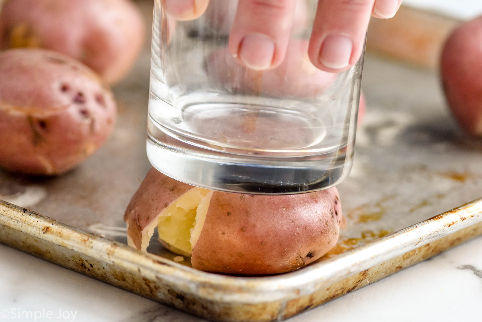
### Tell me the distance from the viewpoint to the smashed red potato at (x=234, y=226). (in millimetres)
264

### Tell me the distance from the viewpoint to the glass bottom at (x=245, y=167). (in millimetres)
252

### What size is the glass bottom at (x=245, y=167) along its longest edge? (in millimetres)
62

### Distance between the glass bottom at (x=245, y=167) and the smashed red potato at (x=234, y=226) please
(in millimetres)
23

